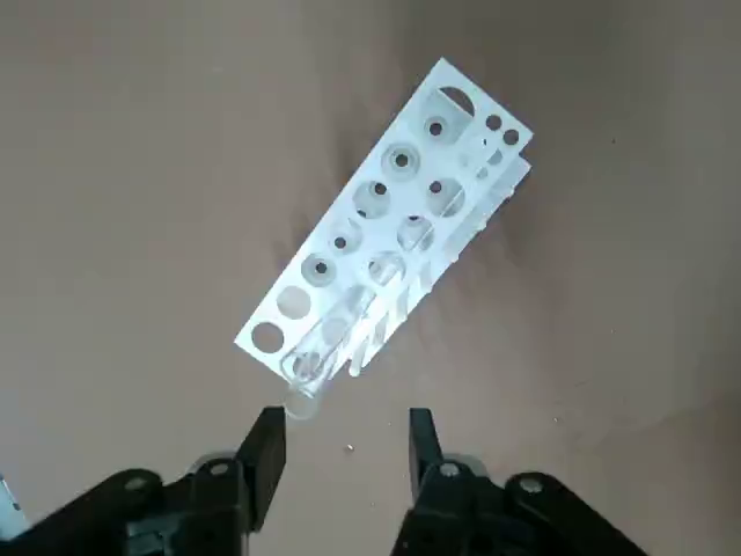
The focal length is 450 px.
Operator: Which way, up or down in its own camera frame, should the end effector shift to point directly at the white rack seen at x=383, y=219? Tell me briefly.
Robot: That's a move up.
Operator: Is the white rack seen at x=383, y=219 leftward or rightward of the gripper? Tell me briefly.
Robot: I'd say right.
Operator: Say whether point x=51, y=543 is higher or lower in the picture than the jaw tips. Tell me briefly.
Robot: Point x=51, y=543 is lower in the picture.
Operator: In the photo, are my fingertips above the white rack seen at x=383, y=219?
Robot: No.
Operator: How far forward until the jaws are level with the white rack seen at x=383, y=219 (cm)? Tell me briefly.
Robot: About 13.0 centimetres, forward only.
